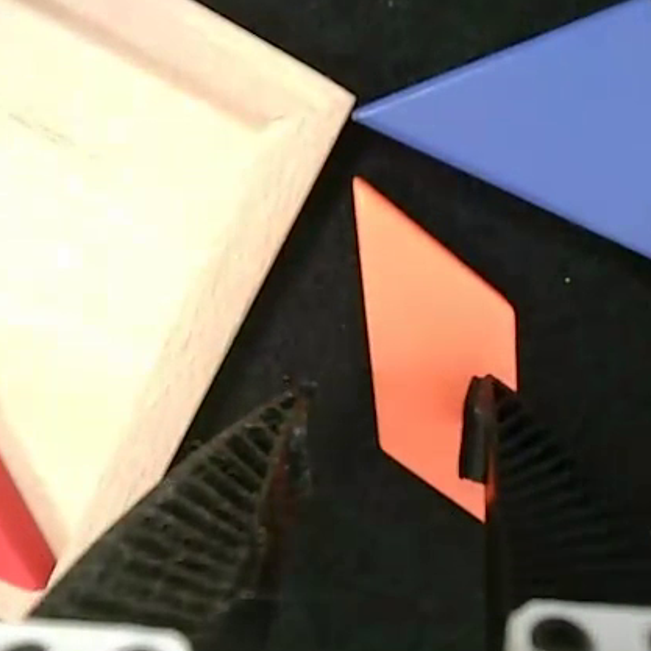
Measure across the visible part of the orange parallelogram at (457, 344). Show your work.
True size ≈ 2.6 cm
Edge pixels: (370, 354), (516, 339)
Apparent size = √((516 − 370)² + (354 − 339)²) = 147 px
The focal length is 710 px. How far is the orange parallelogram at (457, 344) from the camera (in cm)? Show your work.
Depth = focal length × true size ÷ apparent size = 710 × 2.6 ÷ 147 = 12.6 cm
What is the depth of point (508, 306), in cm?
12.3
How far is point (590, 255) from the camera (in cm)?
12.8
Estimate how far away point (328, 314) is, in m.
0.131
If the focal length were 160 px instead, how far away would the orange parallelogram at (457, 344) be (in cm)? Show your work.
Depth = focal length × true size ÷ apparent size = 160 × 2.6 ÷ 147 = 2.8 cm
